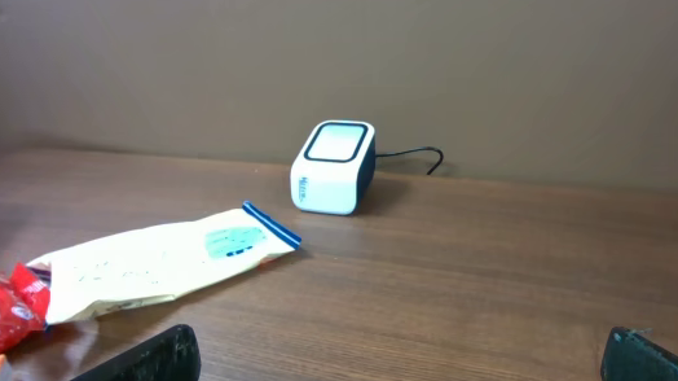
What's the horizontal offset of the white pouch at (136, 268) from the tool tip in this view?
Looks like 0.240 metres left.

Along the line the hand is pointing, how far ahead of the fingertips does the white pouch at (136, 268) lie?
0.239 metres in the pointing direction.

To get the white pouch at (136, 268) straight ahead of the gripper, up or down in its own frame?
Shift down.

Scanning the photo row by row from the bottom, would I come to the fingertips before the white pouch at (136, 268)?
Yes.

